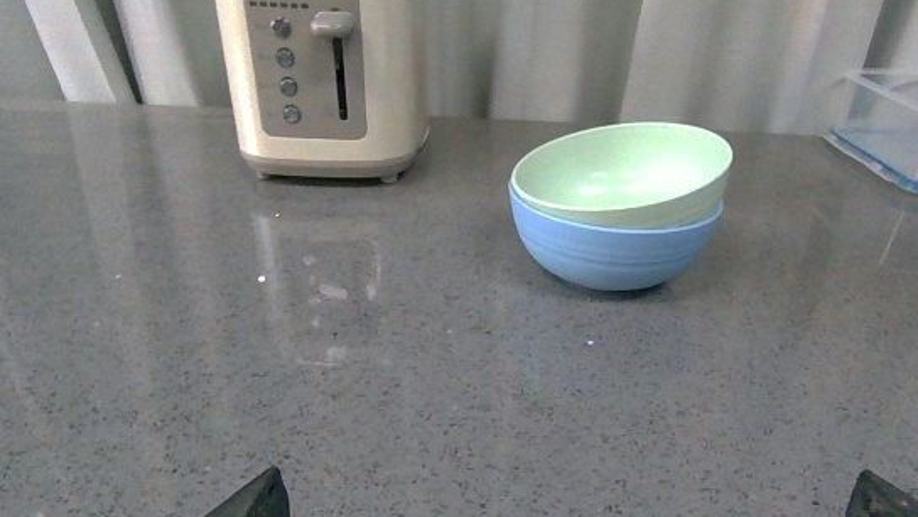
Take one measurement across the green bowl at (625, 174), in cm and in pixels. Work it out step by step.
True span ≈ 13.2 cm
Opposite edges: (516, 168), (726, 179)
Span in the image = √((726 - 516)² + (179 - 168)²) = 210 px
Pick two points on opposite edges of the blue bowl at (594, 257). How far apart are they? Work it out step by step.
True span ≈ 11.0 cm
Opposite edges: (520, 236), (702, 249)
Span in the image = √((702 - 520)² + (249 - 236)²) = 182 px
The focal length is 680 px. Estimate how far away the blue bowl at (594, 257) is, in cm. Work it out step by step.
Depth = focal length × true span / span in the image = 680 × 11.0 / 182 = 41.1 cm
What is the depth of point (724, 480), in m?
0.29
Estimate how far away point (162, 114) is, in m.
0.76
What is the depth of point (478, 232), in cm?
50.0
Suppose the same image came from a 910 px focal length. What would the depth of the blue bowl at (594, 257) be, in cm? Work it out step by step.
Depth = focal length × true span / span in the image = 910 × 11.0 / 182 = 55.0 cm
